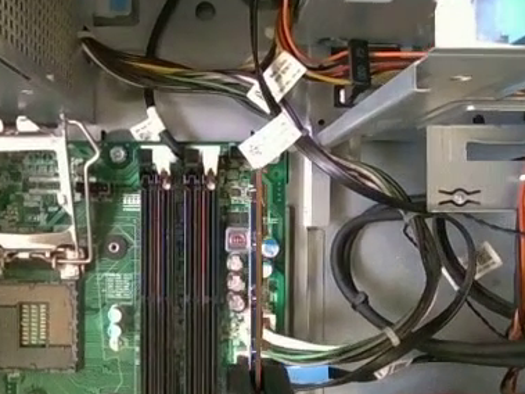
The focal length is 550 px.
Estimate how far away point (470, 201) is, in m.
0.21
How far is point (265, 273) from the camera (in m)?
0.26
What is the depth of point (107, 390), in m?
0.26
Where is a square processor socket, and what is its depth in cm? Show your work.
Pixel: (33, 330)
Endpoints: (34, 283), (34, 368)
Size in pixels = 368 − 283 = 85 px
Physical size ≈ 4.0 cm
Distance = focal length × physical size / size in pixels = 550 × 4.0 / 85 = 25.9 cm
